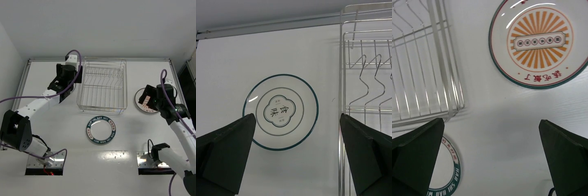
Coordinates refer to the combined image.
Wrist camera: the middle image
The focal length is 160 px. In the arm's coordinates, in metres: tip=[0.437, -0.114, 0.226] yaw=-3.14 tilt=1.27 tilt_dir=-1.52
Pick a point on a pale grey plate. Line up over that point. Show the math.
Pale grey plate: pixel (280, 111)
Where the gripper would land: (314, 144)
Offset right in the picture ~ -0.080 m
Offset up in the picture ~ 0.079 m
Picture right, in the arm's axes = (cos(yaw), sin(yaw)) = (cos(-3.14), sin(-3.14)) = (-1.000, -0.002)
Picture up, in the arm's axes = (-sin(yaw), cos(yaw)) = (0.002, -1.000)
Move = offset right * picture right + offset up * picture up = -0.080 * (-1.000, -0.002) + 0.079 * (0.002, -1.000) = (0.080, -0.079) m
New position = tip + move = (0.437, -0.114) + (0.080, -0.079) = (0.517, -0.193) m
Length of the move = sqrt(0.080**2 + (-0.079)**2) = 0.112 m
Lined up before the move (within 0.02 m)? 0.112 >= 0.02, so no
